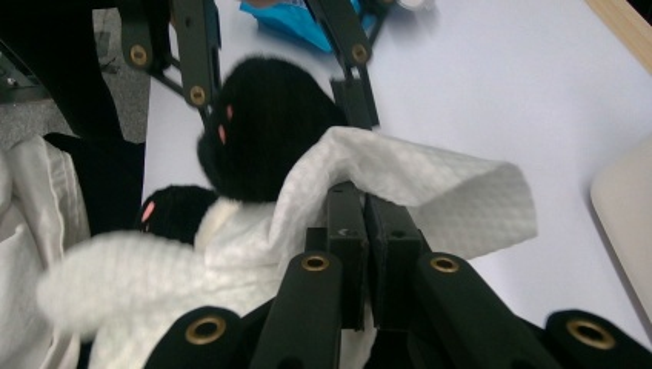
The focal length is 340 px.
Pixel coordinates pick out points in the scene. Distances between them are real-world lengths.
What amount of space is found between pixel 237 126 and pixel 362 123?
0.050 meters

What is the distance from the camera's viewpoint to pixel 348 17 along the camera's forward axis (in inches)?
4.75

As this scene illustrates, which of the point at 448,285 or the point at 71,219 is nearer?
the point at 448,285

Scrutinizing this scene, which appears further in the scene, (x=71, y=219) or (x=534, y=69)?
(x=534, y=69)

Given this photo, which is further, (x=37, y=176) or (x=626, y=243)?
(x=37, y=176)

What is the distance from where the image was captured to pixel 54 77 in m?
0.414

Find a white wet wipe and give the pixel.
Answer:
(439, 185)

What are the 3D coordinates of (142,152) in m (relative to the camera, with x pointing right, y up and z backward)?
(-0.219, 0.038, -0.397)

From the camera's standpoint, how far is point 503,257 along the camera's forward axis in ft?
0.815

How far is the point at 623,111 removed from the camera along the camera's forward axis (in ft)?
1.063

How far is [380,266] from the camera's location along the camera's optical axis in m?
0.075

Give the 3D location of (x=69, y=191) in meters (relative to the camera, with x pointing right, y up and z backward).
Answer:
(-0.240, -0.006, -0.311)

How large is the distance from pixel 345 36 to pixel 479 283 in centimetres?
9.8

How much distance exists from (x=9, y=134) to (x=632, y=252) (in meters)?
1.575

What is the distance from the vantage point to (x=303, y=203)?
0.315 feet

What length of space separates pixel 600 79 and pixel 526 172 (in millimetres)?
163

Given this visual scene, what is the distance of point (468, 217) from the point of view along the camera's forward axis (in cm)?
10.7

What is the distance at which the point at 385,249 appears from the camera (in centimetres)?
7.3
